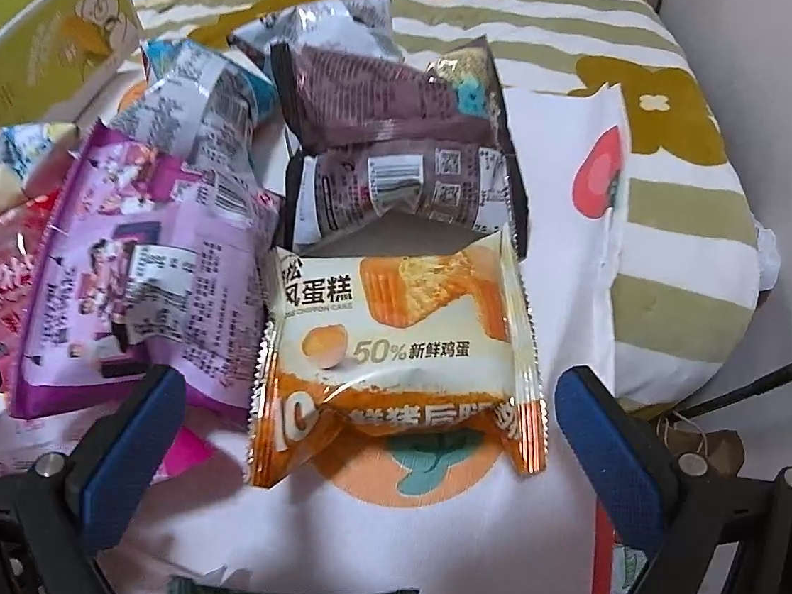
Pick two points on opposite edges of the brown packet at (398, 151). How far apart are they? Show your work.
Actual size ≈ 11.0 cm
Edges: (295, 155), (513, 147)
Size in the image = √((513 - 295)² + (155 - 147)²) = 218 px
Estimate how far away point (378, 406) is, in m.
0.13
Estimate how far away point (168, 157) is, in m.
0.18
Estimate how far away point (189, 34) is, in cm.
74.7
